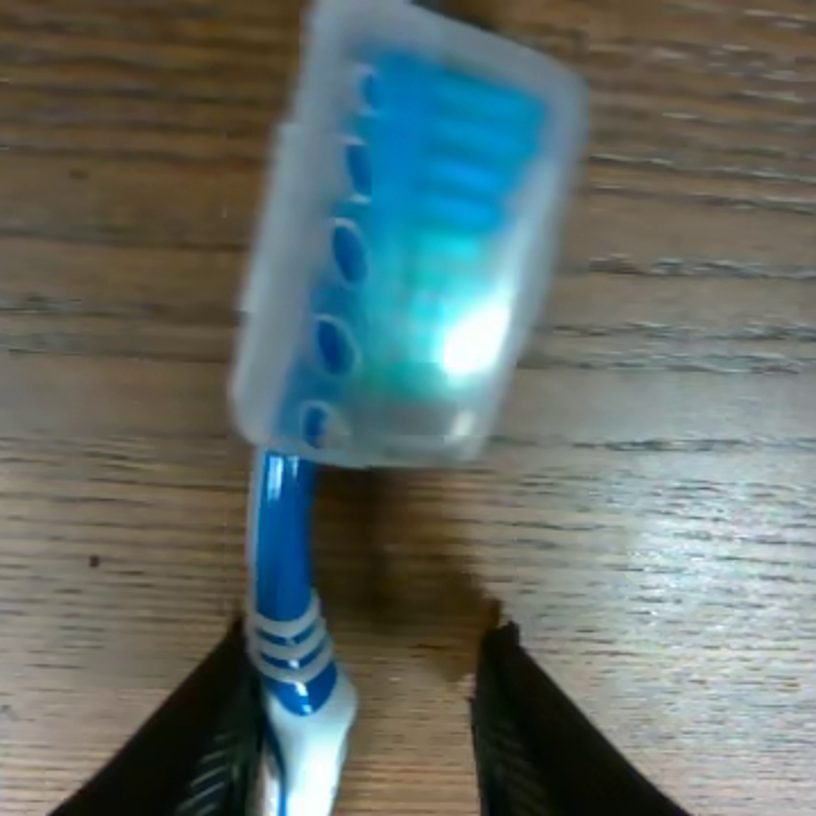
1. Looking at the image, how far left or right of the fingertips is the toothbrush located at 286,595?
Left by 0.009m.
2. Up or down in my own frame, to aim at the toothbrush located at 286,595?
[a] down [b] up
[b]
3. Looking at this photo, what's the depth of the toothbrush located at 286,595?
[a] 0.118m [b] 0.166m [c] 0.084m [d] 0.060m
[c]
